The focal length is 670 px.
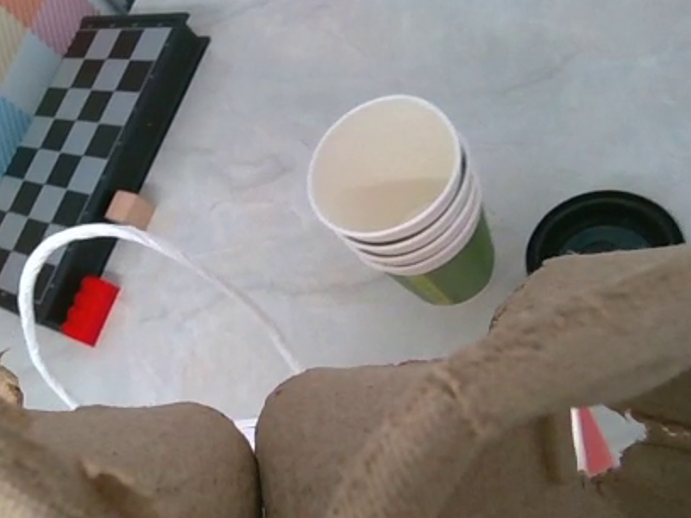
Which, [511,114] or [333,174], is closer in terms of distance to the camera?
[333,174]

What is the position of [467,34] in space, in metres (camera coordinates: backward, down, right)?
(-0.587, -0.190, 0.102)

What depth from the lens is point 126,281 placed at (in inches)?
25.09

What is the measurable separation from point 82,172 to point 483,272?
42.8 cm

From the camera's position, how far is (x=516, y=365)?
0.06 m

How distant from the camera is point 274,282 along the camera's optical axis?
56.7 centimetres

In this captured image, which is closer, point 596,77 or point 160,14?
point 596,77

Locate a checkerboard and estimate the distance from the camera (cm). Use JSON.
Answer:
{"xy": [78, 152], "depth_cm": 68.3}

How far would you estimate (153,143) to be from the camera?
68.5 cm

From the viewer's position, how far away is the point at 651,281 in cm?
6.7

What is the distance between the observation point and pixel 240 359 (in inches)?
21.62

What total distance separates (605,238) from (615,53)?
0.16 metres

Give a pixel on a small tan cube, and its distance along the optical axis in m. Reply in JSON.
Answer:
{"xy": [133, 209], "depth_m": 0.636}

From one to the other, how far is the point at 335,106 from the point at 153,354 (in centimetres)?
28.0

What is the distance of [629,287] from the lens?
2.62 inches

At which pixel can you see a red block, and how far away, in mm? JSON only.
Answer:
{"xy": [87, 308], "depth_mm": 620}

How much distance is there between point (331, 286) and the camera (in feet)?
1.78

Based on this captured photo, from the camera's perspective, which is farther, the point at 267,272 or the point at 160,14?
the point at 160,14

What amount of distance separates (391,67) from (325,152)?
241mm

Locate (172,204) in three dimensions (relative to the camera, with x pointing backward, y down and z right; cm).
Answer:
(-65.2, -5.4, -17.3)
